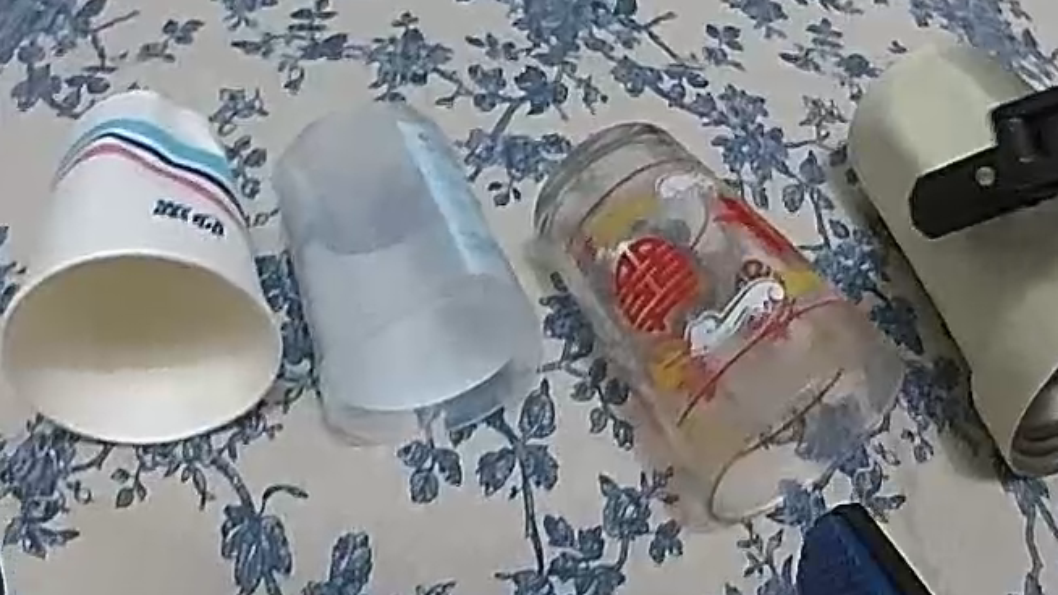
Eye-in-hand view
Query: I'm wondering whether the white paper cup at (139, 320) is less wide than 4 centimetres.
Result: no
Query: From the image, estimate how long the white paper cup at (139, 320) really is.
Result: 94 millimetres
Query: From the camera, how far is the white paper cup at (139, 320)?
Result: 243 millimetres
